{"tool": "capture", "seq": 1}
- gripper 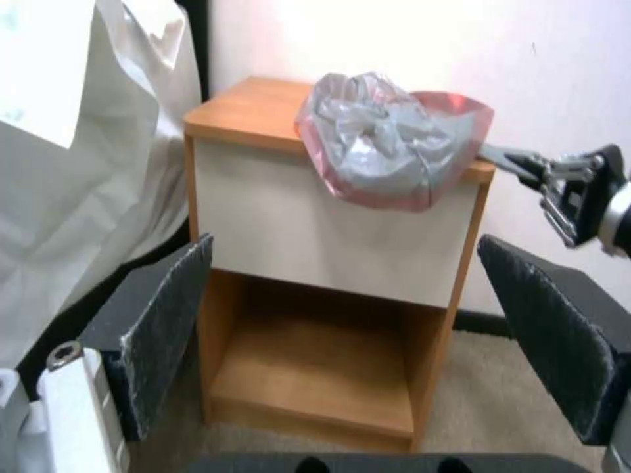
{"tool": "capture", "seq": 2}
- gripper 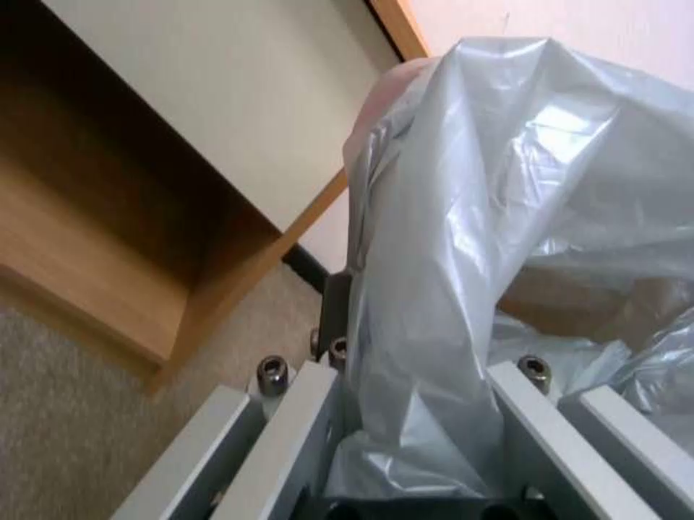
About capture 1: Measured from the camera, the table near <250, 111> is 460 mm away.
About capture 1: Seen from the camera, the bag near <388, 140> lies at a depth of 321 mm.
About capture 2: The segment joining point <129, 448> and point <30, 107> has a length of 318 mm.
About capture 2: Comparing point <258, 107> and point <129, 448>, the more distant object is point <129, 448>.
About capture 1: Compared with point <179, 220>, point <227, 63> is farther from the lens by 176 mm.
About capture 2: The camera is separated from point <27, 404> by 359 mm.
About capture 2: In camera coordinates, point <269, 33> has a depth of 213 mm.
